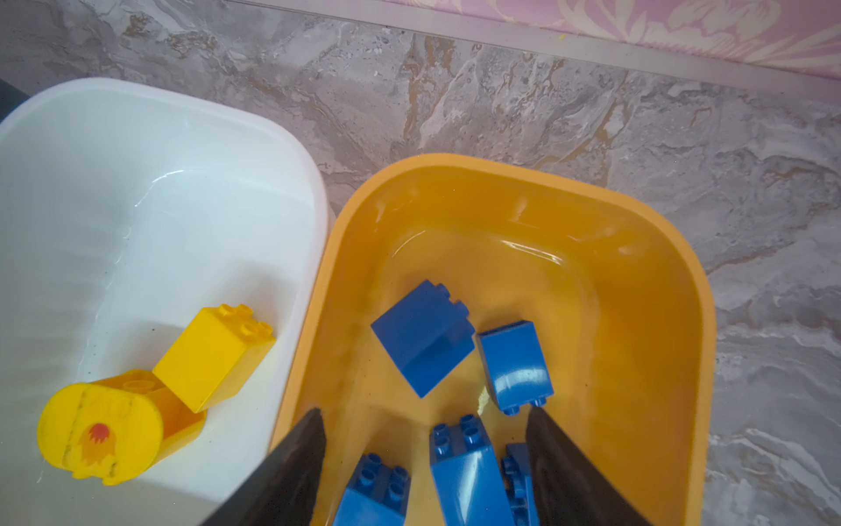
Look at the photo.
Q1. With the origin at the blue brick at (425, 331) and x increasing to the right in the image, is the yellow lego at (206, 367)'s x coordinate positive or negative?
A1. negative

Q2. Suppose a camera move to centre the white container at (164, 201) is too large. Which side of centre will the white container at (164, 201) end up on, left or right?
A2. right

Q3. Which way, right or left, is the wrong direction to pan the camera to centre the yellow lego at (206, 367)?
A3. right

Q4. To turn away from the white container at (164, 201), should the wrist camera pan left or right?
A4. right

